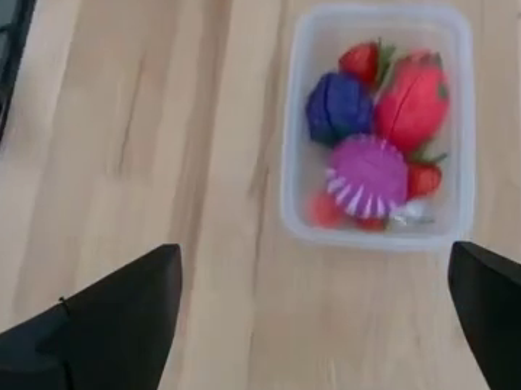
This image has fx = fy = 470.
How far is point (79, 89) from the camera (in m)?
0.403
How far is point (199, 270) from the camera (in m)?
0.354
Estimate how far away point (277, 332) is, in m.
0.337
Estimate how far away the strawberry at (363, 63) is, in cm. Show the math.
Actual size ≈ 3.3 cm
Endpoints: (355, 76), (378, 41)
Size in the image = sqrt((378 - 355)^2 + (76 - 41)^2) = 42 px
Distance from the camera = focal length * actual size / size in the image = 470 * 3.3 / 42 = 36.9 cm
